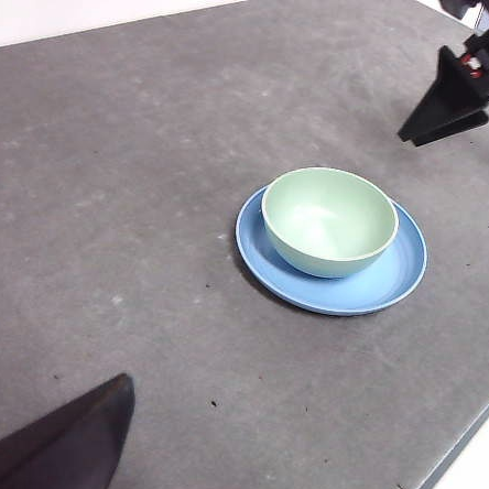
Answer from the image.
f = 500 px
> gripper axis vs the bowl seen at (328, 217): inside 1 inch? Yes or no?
no
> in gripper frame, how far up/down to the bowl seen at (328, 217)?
down 3.0 inches
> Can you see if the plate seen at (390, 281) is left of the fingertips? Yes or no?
no
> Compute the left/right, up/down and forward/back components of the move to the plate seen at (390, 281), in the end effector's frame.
right 2.8 inches / down 4.9 inches / forward 14.5 inches
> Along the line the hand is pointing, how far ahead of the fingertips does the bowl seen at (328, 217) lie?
about 17.3 inches
